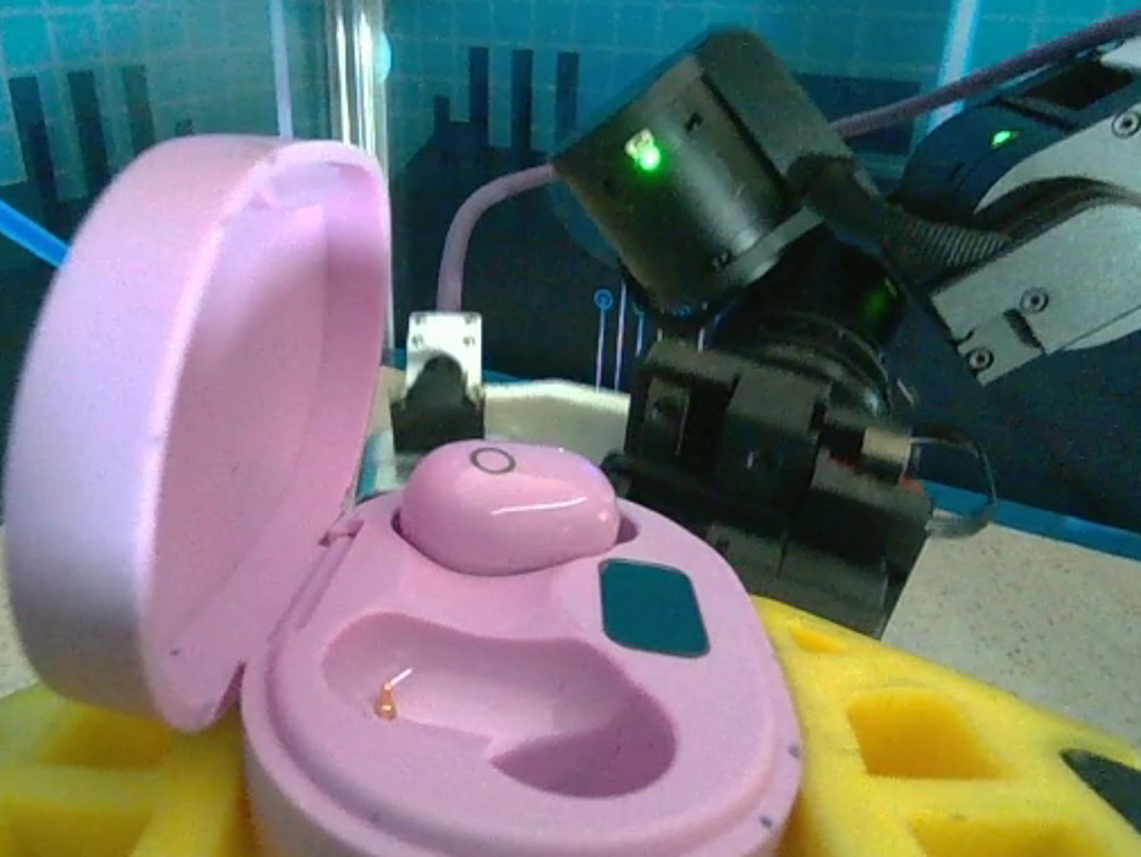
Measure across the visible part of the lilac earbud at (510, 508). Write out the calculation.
Physical span ≈ 2.2 cm
Opposite edges: (401, 508), (617, 508)
Span in pixels = 617 − 401 = 216 px
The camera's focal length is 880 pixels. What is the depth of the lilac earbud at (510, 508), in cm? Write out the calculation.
Distance from the camera = focal length × physical span / span in pixels = 880 × 2.2 / 216 = 9.0 cm
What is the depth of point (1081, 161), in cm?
21.3
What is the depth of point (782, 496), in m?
0.18
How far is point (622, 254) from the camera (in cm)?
26.1
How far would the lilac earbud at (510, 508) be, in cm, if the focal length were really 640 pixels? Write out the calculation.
Distance from the camera = focal length × physical span / span in pixels = 640 × 2.2 / 216 = 6.5 cm
